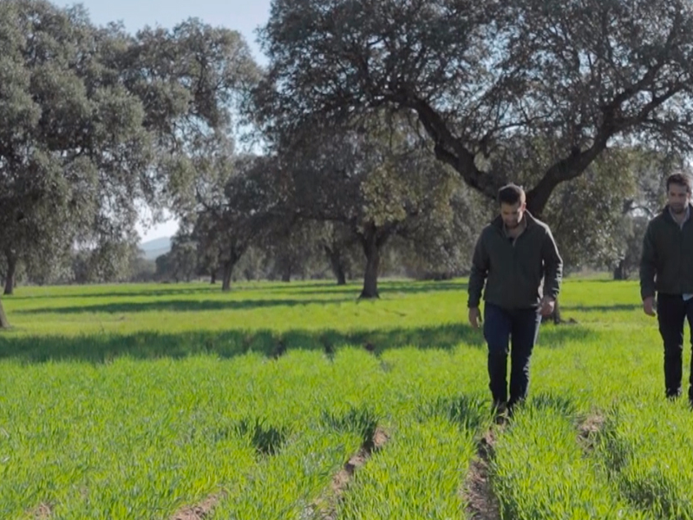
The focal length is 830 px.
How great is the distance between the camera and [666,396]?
809 centimetres

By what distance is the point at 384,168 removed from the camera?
74.9ft

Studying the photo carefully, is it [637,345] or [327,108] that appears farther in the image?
[327,108]

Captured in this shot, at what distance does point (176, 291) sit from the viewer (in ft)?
209

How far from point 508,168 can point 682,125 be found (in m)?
4.38

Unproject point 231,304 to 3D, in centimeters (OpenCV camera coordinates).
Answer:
(-527, 203, 3779)

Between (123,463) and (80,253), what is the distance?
64.0 feet

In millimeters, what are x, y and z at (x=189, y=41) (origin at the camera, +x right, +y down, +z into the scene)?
(-4978, -6929, 26414)

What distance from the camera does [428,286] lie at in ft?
200

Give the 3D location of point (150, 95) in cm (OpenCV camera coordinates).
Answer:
(-561, -469, 2382)

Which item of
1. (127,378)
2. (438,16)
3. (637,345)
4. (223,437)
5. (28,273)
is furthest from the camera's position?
(28,273)

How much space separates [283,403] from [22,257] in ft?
49.0

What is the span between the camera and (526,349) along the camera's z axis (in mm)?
7518

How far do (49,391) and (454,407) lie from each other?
184 inches

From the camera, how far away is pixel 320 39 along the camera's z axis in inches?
731

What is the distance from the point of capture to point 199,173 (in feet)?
86.6

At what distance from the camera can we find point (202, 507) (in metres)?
5.09

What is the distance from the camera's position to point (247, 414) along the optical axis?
7537 millimetres

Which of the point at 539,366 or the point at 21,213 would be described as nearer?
the point at 539,366

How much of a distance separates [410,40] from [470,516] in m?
15.3

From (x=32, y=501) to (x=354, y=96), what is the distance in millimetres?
15776

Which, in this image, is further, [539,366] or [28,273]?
[28,273]

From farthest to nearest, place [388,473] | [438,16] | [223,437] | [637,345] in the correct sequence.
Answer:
[438,16] → [637,345] → [223,437] → [388,473]
